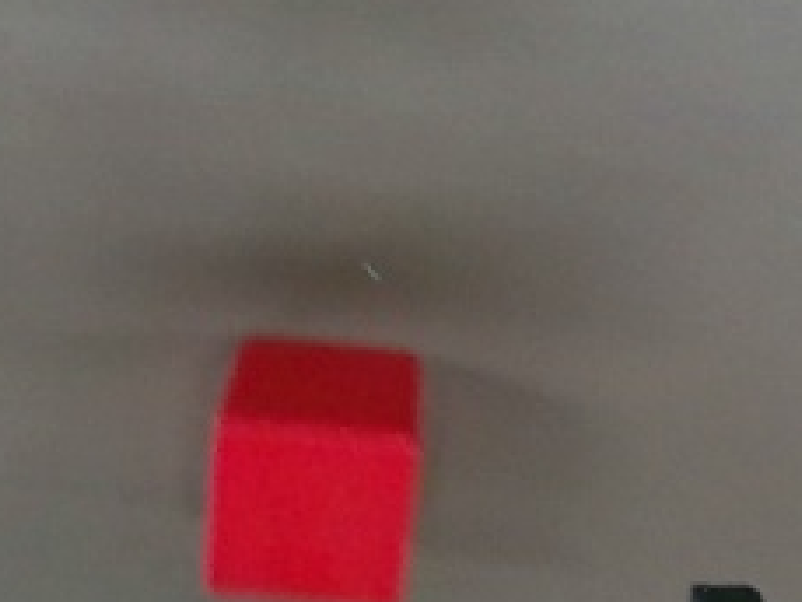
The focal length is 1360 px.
Query: Measured side to side, is the red block at column 316, row 439 larger than 2 centimetres? Reply YES or NO.
Result: YES
Query: Give the depth of the red block at column 316, row 439 relative to the camera. No need to be exact. Write numbers in words.
Result: Thirty-two centimetres
